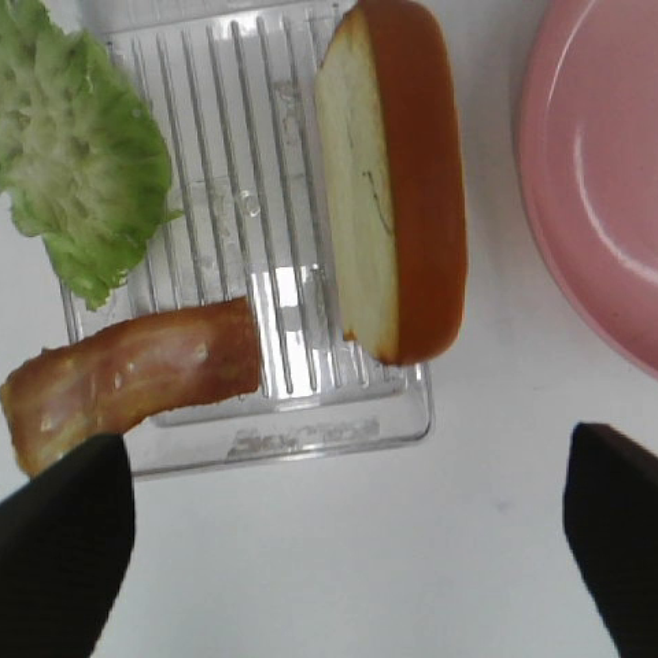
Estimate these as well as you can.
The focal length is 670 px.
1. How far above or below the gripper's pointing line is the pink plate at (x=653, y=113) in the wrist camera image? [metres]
0.044 up
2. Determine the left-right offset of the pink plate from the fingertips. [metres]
0.131 right
